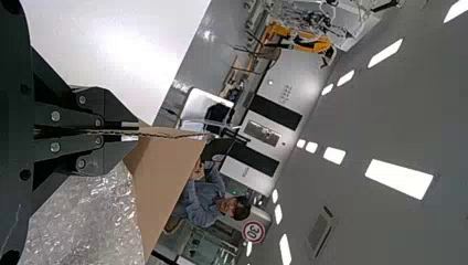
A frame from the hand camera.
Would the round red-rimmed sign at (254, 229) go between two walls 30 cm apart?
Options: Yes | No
No
